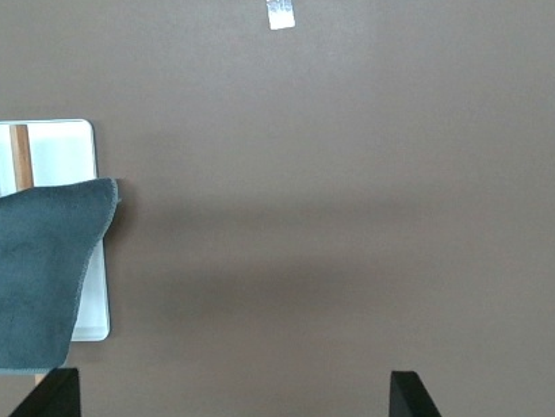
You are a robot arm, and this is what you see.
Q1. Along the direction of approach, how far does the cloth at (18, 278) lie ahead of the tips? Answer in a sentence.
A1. Measured along the approach axis, the fingertips are short of the cloth at (18, 278) by 27.4 centimetres.

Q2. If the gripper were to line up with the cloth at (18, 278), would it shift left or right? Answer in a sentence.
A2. To center on the cloth at (18, 278), the arm must translate left.

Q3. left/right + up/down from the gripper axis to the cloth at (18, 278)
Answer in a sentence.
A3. The alignment correction needed for the cloth at (18, 278) in the tool frame is 20.4 centimetres to the left and 4.4 centimetres down.

